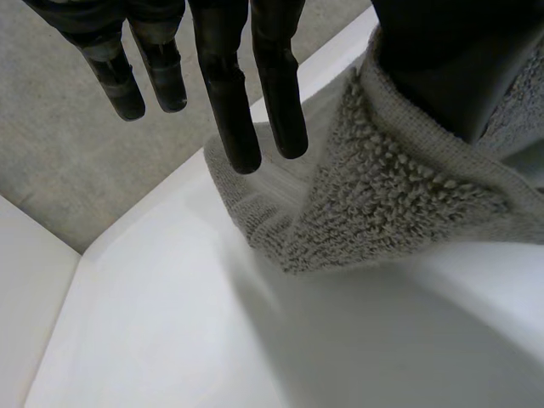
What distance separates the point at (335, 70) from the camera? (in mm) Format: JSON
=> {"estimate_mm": 512}
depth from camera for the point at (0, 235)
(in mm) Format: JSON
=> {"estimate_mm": 512}
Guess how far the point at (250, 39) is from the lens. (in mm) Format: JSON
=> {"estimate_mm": 645}
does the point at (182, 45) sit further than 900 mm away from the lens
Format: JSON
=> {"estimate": false}
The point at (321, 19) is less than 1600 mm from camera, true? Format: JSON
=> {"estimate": true}
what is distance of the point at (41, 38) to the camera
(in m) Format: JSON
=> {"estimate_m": 0.543}
